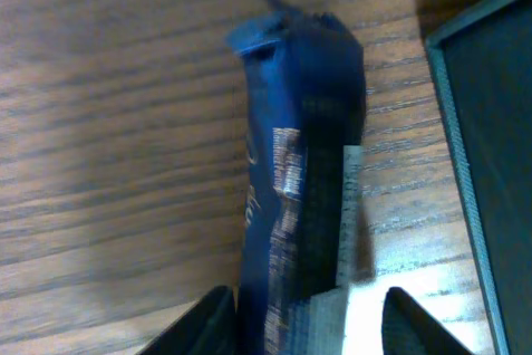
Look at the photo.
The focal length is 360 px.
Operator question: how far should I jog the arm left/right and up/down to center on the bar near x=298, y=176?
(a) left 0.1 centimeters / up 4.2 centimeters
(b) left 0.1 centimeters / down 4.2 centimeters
(a)
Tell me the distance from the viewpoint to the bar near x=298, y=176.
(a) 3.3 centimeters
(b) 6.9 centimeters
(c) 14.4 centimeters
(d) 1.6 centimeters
(b)
